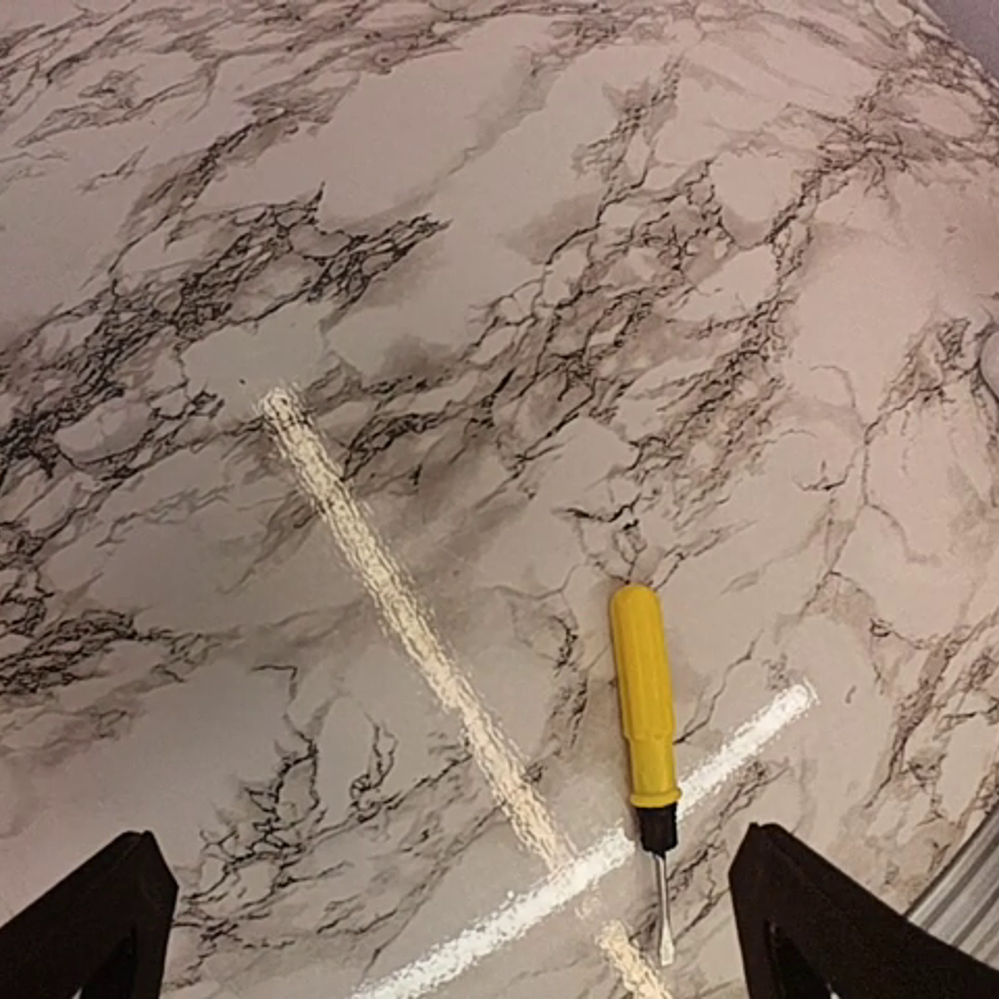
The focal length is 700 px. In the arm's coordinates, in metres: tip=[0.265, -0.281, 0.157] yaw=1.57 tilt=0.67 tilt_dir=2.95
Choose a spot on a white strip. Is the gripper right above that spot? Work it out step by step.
White strip: pixel (510, 920)
Where the gripper would land: (393, 763)
Offset right in the image ≈ 0.041 m
Offset up in the image ≈ -0.063 m
Image right, in the arm's axes = (cos(yaw), sin(yaw)) = (cos(1.57), sin(1.57)) = (0.001, 1.000)
Image up, in the arm's axes = (-sin(yaw), cos(yaw)) = (-1.000, 0.001)
Move = offset right * image right + offset up * image up = 0.041 * (0.001, 1.000) + (-0.063) * (-1.000, 0.001) = (0.063, 0.041) m
Target = tip + move = (0.265, -0.281) + (0.063, 0.041) = (0.328, -0.240) m
Length of the move = sqrt(0.063^2 + 0.041^2) = 0.075 m
Lined up (within 0.02 m)? 0.075 >= 0.02, so no
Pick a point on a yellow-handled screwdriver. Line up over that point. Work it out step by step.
Yellow-handled screwdriver: pixel (635, 608)
Where the gripper would land: (393, 763)
Offset right in the image ≈ 0.086 m
Offset up in the image ≈ 0.053 m
Image right, in the arm's axes = (cos(yaw), sin(yaw)) = (cos(1.57), sin(1.57)) = (0.001, 1.000)
Image up, in the arm's axes = (-sin(yaw), cos(yaw)) = (-1.000, 0.001)
Move = offset right * image right + offset up * image up = 0.086 * (0.001, 1.000) + 0.053 * (-1.000, 0.001) = (-0.053, 0.086) m
Target = tip + move = (0.265, -0.281) + (-0.053, 0.086) = (0.212, -0.195) m
Length of the move = sqrt((-0.053)^2 + 0.086^2) = 0.101 m
Lined up already (within 0.02 m)? 0.101 >= 0.02, so no
